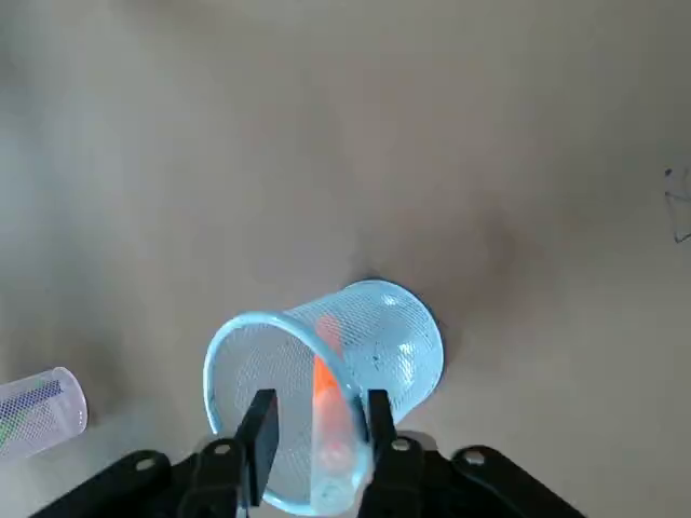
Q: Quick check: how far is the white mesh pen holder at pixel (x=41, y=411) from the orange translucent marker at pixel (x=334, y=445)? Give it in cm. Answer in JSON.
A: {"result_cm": 43.2}
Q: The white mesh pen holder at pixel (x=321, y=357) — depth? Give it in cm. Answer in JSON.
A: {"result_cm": 16.2}
